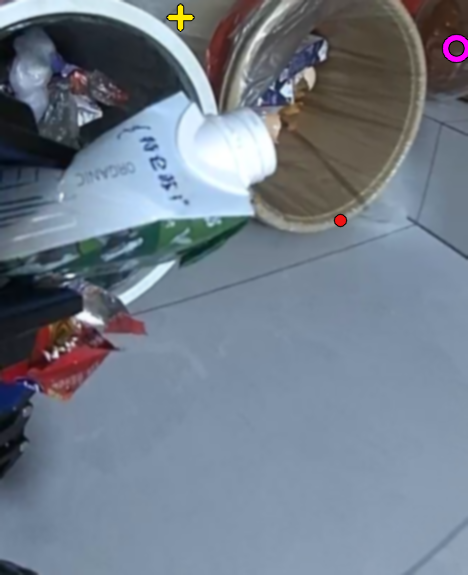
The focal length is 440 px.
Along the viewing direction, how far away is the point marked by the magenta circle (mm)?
About 454 millimeters.
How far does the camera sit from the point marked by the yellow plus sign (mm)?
About 457 millimeters.
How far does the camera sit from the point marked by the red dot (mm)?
About 478 millimeters.
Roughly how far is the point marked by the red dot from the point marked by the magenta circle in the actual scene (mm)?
About 289 millimeters.
